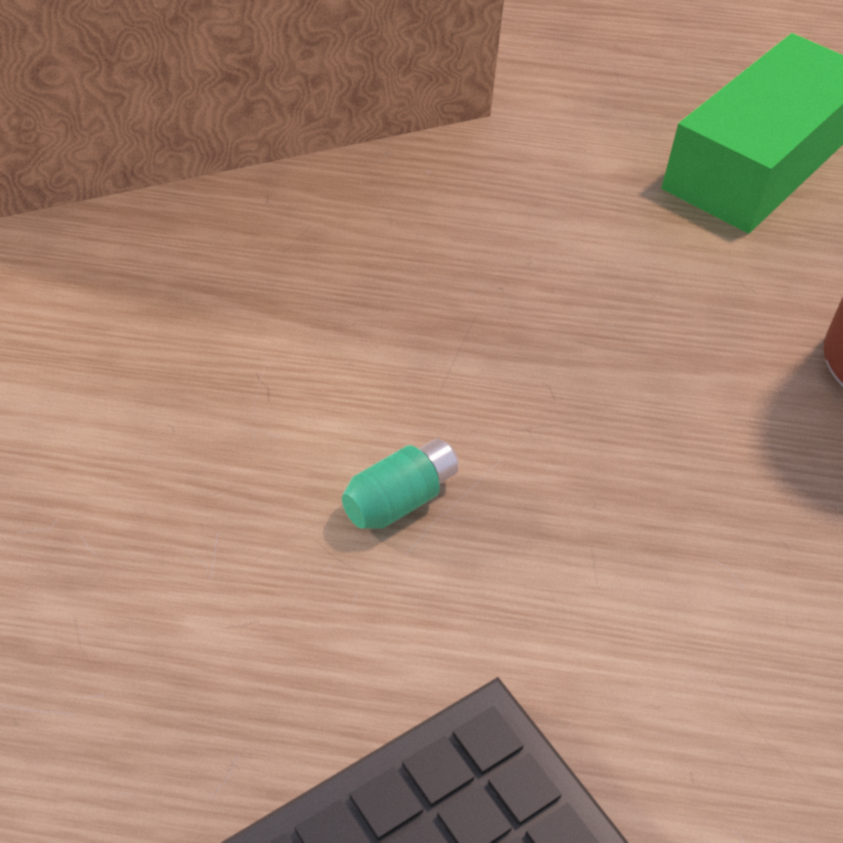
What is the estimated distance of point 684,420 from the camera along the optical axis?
0.488m

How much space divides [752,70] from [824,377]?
17.9 cm

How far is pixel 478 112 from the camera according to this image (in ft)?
2.023

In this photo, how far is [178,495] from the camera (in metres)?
0.448

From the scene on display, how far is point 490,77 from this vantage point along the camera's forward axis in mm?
603

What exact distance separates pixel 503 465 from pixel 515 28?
324mm

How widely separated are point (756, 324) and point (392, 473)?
196 mm

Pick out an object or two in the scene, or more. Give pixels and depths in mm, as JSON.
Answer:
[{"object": "block", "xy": [760, 134], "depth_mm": 558}]

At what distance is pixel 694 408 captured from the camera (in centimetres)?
49.2

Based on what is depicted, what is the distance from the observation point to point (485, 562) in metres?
0.435

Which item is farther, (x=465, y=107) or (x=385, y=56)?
(x=465, y=107)

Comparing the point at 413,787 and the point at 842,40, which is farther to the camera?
the point at 842,40

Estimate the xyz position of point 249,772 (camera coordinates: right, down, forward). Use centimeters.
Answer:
(-5.5, 11.1, 37.7)

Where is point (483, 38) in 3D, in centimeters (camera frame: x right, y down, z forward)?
(3.0, -18.8, 58.4)

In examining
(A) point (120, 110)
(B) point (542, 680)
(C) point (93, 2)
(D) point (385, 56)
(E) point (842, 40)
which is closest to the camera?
(B) point (542, 680)

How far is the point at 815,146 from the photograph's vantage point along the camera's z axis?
581 millimetres

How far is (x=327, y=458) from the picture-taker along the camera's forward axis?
0.464 meters

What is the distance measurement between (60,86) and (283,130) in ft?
0.359
